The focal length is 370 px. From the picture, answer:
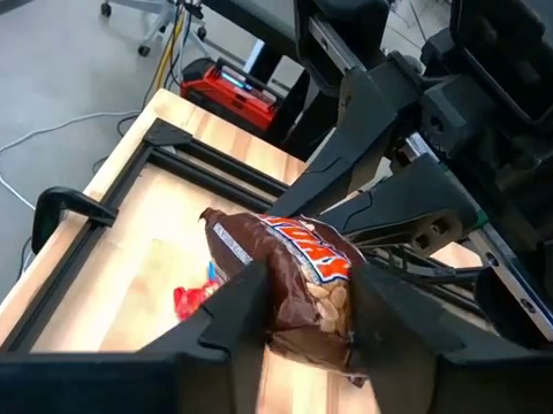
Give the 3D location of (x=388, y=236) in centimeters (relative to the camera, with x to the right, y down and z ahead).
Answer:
(4.3, 1.1, 14.4)

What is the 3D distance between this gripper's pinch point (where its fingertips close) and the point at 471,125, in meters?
0.076

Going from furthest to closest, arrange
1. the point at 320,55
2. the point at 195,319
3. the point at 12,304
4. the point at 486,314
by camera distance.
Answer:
the point at 12,304 > the point at 320,55 > the point at 486,314 > the point at 195,319

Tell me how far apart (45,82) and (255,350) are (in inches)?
78.30

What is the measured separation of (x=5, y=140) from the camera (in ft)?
4.533

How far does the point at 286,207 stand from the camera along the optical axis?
14.4cm

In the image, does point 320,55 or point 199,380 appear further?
point 320,55

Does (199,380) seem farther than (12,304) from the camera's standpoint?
No

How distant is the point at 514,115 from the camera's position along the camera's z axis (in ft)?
0.406

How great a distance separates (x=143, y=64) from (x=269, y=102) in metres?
0.878

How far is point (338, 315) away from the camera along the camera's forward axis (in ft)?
0.310

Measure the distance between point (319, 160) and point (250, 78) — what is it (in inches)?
67.17

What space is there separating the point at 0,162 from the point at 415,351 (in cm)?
162.4

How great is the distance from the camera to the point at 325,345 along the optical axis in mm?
93

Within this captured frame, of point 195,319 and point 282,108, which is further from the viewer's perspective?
point 282,108

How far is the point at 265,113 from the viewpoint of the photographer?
1.576m

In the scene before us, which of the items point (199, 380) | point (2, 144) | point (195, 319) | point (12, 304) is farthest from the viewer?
point (2, 144)

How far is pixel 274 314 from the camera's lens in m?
0.094

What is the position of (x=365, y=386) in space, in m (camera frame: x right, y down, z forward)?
(0.116, 0.234, 0.480)

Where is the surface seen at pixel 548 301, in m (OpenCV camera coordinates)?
(0.096, 0.033, 0.130)

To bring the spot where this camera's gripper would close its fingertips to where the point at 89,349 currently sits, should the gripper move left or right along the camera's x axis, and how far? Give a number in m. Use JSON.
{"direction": "left", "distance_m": 0.189}

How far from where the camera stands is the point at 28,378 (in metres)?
0.035

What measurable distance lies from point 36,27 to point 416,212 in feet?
7.620

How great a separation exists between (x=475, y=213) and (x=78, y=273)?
38.8 cm

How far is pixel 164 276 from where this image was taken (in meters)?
0.437

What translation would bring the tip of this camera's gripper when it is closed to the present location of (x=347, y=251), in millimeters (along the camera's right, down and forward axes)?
(11, -7, 1)

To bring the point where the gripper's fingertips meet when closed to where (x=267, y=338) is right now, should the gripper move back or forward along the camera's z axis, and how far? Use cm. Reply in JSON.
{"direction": "back", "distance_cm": 2.0}
